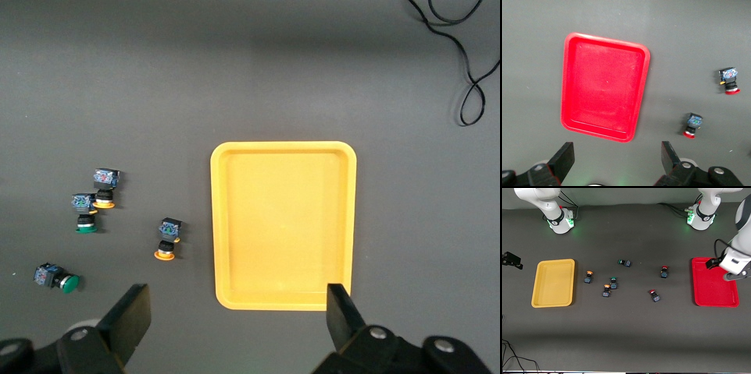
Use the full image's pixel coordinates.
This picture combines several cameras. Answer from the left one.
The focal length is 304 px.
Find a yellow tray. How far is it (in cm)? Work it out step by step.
Location: (281, 226)
Opposite edges: (283, 141), (283, 310)
Span in the image = 310 - 141 = 169 px
Actual span ≈ 33.5 cm
Distance from the camera = focal length · actual span / span in the image = 304 · 33.5 / 169 = 60.3 cm
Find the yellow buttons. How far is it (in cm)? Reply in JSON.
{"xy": [104, 189], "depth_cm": 58.8}
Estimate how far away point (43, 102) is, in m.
0.592
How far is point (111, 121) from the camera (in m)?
0.590
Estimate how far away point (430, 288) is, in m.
0.607
